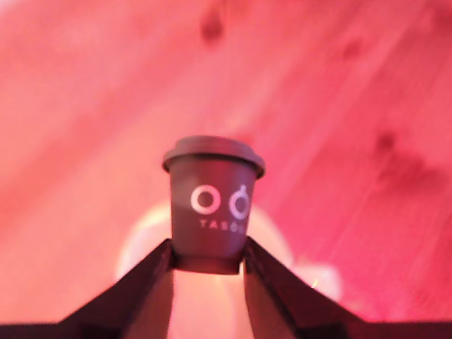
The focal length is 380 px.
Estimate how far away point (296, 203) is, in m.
0.285
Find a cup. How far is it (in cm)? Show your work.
Pixel: (214, 170)
Endpoints: (213, 137), (213, 273)
Size in the image = 273 - 137 = 136 px
Real size ≈ 4.1 cm
Depth = focal length · real size / size in the image = 380 · 4.1 / 136 = 11.5 cm
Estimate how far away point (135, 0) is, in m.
0.426
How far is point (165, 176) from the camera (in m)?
0.303
